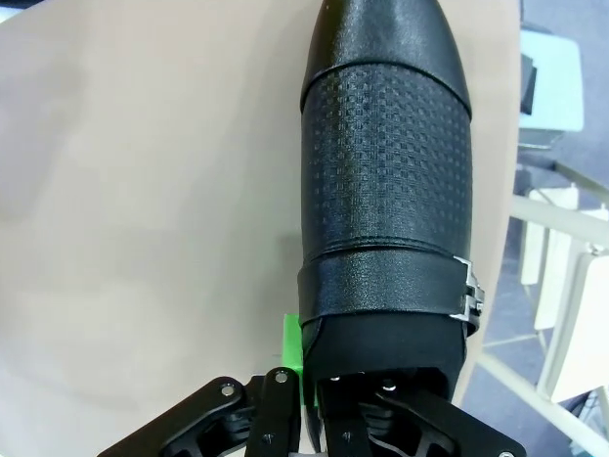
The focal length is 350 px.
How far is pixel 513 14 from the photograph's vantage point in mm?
153

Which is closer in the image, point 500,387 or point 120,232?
point 120,232

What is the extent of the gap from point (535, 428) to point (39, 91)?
7.220 ft

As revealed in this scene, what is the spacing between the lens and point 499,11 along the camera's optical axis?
15.3cm

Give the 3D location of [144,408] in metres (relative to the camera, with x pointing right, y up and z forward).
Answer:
(-0.137, -0.153, 0.255)

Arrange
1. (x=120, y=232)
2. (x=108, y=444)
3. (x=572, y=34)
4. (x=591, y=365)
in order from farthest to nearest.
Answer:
(x=572, y=34)
(x=591, y=365)
(x=108, y=444)
(x=120, y=232)

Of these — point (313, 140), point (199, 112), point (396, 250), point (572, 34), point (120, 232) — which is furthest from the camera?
point (572, 34)

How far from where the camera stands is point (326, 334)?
11.0cm

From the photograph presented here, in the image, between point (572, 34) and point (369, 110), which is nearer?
point (369, 110)

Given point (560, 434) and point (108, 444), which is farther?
point (560, 434)

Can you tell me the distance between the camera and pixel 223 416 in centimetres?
9.0

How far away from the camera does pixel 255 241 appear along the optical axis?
203 millimetres

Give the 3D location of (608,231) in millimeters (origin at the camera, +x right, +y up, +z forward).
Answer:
(459, -2, 394)

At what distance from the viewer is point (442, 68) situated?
13.3cm

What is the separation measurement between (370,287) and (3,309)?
32.9 cm

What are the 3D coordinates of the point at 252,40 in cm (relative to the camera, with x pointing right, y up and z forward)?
(-2.7, 9.9, 16.8)

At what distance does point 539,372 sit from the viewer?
1265 mm

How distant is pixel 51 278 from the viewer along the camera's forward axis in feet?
0.724

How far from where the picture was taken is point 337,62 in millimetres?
134

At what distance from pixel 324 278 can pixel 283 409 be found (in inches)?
1.84

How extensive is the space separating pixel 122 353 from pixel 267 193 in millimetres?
171

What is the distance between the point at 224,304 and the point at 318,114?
13.5cm

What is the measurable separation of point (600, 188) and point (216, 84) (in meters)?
1.005
